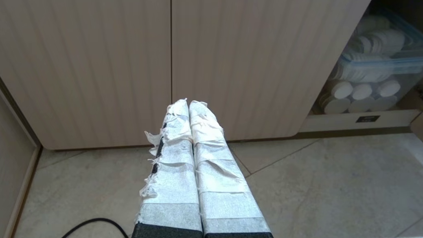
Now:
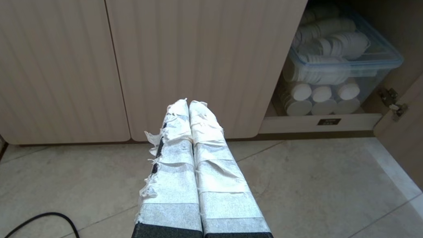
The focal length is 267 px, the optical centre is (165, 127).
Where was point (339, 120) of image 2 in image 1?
[378, 116]
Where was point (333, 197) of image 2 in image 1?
[378, 193]
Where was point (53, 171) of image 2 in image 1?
[94, 176]
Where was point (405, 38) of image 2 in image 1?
out of view
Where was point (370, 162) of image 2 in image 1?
[409, 158]
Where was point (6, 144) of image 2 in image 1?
[41, 149]
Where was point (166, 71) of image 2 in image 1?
[219, 72]
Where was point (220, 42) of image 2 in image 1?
[278, 42]
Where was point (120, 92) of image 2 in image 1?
[169, 94]
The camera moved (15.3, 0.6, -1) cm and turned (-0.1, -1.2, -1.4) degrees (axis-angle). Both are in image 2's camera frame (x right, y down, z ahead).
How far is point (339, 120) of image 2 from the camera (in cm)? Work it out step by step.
In image 1: (378, 116)
Lens distortion: small
Corrected for the turn = (378, 116) rotated by (0.1, 1.2, 1.4) degrees = (388, 121)
Parallax in x = 388 - 339 = 49 px
Pixels from centre = 388 - 165 = 223 px
Depth = (focal length * move right - pixels from centre * move ahead) / parallax = (267 * 15.3 - 223 * (-1)) / 49 = (4085.1 - (-223)) / 49 = 4308.1 / 49 = 87.9 cm
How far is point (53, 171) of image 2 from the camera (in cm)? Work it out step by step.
In image 1: (94, 176)
Lens distortion: small
Corrected for the turn = (94, 176) rotated by (0.1, 1.2, 1.4) degrees = (99, 174)
Parallax in x = 99 - 53 = 46 px
Pixels from centre = 99 - 165 = -66 px
Depth = (focal length * move right - pixels from centre * move ahead) / parallax = (267 * 15.3 - (-66) * (-1)) / 46 = (4085.1 - 66) / 46 = 4019.1 / 46 = 87.4 cm
